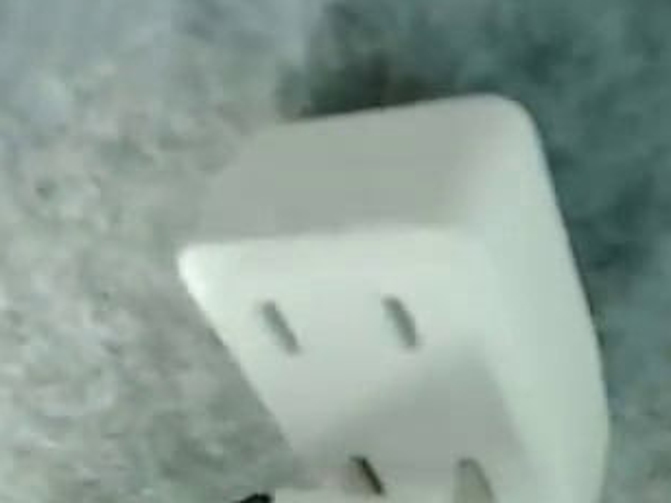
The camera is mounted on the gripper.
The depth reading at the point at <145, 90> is 4.0 in.
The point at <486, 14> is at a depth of 3.6 in.
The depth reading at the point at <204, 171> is 4.2 in.
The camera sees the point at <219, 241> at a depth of 3.4 in.
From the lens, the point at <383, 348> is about 3.4 in away.
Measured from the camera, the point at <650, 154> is 3.8 in away.
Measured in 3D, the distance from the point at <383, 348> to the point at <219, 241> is 0.7 in.
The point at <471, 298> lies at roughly 3.1 in from the camera.
